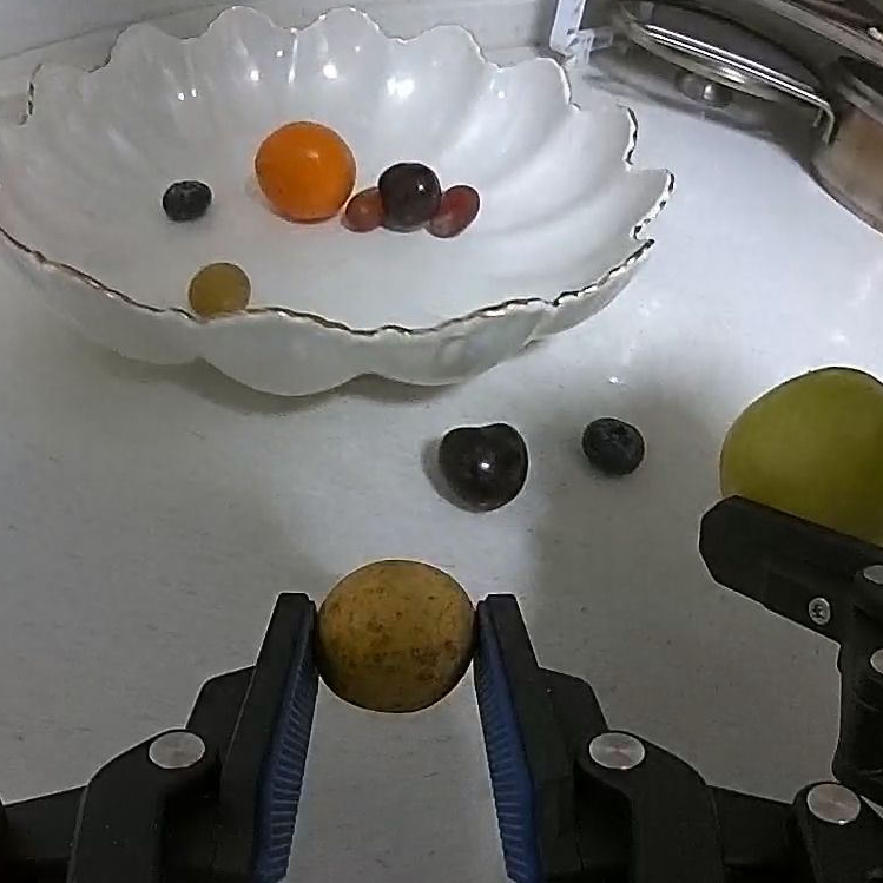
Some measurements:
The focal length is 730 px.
Question: In standard image coordinates, where y grows downward, which of the orange fruit near <302, 172> or the blueberry has the larger y value?
Answer: The blueberry.

Question: Towing the small yellow-brown fruit near <393, 652> and the blueberry away from the lens together, is the small yellow-brown fruit near <393, 652> the trailing one?
Answer: Yes.

Question: A scanner reads this picture one horizontal line at a time, beginning with the top line. Which of the dark plum or the small yellow fruit near <218, 288> does it reach first?
Answer: The small yellow fruit.

Question: Which is horizontally closer to the image's right edge, the small yellow fruit near <218, 288> or the small yellow-brown fruit near <393, 652>?
Answer: The small yellow-brown fruit.

Question: Towing the small yellow-brown fruit near <393, 652> and the blueberry away from the lens together, is the small yellow-brown fruit near <393, 652> the trailing one?
Answer: Yes.

Question: Which way should the wrist camera pan, right or left, to bring the small yellow fruit near <218, 288> to the middle of the image?
Answer: Left.

